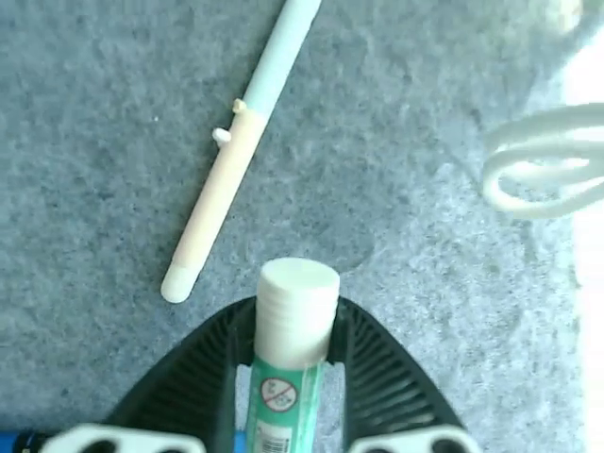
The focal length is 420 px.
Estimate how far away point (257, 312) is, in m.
0.12
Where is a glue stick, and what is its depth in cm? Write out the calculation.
Location: (297, 283)
Opposite edges: (255, 354), (324, 359)
Size in the image = sqrt((324 - 255)^2 + (359 - 354)^2) = 69 px
Real size: about 1.9 cm
Depth = focal length * real size / size in the image = 420 * 1.9 / 69 = 11.6 cm
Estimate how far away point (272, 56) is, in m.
0.16
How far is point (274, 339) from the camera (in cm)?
11.1
